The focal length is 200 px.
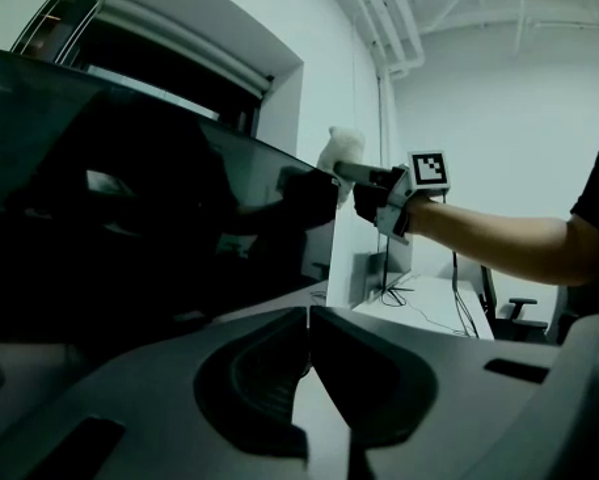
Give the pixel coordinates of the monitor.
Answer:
(89, 214)

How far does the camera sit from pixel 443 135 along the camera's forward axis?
4.365 feet

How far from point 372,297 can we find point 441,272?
949mm

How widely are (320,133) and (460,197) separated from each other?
4.526 feet

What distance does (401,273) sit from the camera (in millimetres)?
1115

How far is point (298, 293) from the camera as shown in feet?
0.970

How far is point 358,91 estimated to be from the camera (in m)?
1.048

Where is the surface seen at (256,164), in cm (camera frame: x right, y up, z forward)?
(-4.9, 8.4, 20.9)

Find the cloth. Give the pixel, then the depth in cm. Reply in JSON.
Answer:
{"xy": [344, 146], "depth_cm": 32.2}

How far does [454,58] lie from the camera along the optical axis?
1.107 metres

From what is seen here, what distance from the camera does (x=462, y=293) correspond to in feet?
3.543

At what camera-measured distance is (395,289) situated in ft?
3.883

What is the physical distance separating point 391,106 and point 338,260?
1529 mm

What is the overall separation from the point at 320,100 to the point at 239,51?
15.00 inches

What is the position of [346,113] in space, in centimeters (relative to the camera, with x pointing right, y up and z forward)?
(25.2, 67.9, 91.4)

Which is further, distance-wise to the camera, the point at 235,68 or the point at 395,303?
the point at 395,303

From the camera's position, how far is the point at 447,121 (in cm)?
128.7

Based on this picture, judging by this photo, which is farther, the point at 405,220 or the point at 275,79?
the point at 275,79

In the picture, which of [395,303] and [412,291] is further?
[412,291]
